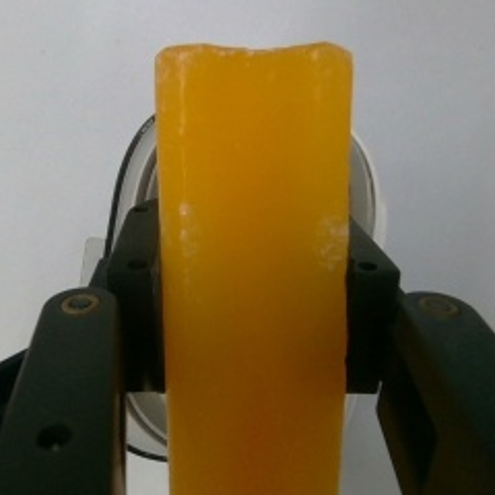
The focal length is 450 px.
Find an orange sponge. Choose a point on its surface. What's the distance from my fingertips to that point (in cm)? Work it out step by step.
Where the fingertips would meet: pixel (224, 228), depth ≈ 10.8 cm
Orange sponge: pixel (256, 256), depth ≈ 7.7 cm
Ahead = object depth − fingertip depth = 7.7 − 10.8 = -3.1 cm
Right of the fingertips ≈ 0.4 cm
Down from the fingertips ≈ 0.6 cm
Total distance = √(ahead² + right² + down²) = √((-3.1)² + 0.4² + 0.6²) = 3.2 cm
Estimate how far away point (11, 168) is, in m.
0.219
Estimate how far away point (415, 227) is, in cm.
18.5
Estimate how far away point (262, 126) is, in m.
0.075
